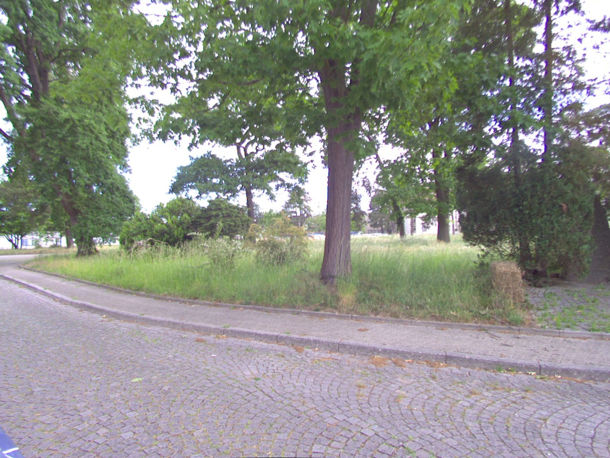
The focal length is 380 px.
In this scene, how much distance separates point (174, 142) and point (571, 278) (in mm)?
10783

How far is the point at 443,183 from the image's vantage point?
3371cm

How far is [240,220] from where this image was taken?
66.3ft

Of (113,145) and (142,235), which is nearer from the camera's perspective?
(142,235)

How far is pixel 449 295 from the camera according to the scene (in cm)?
727

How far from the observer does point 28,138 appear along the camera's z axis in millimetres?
19655

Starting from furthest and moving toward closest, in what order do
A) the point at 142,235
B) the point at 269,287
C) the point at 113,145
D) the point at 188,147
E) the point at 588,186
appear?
1. the point at 113,145
2. the point at 142,235
3. the point at 588,186
4. the point at 269,287
5. the point at 188,147

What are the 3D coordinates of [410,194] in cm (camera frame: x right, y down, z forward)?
(863, -275, 3193)

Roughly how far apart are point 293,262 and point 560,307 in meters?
6.59

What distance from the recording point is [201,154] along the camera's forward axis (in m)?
28.4

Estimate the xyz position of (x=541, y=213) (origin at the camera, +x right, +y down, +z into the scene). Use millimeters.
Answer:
(5466, -347, 9181)

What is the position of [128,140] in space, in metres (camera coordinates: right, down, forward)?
(-2.99, -1.46, 6.26)

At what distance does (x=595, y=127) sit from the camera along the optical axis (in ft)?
35.7

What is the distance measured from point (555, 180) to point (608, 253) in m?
3.25

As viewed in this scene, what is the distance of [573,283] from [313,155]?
7.40 meters

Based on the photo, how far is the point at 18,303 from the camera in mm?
9243

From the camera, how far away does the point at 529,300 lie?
22.0 feet

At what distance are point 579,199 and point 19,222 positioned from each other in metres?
65.7

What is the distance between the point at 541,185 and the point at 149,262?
1185 centimetres

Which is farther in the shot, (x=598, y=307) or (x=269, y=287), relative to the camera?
(x=269, y=287)

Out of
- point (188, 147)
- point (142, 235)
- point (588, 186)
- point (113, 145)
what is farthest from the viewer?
point (113, 145)

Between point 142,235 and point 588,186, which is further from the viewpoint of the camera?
point 142,235

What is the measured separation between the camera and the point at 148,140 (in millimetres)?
6537
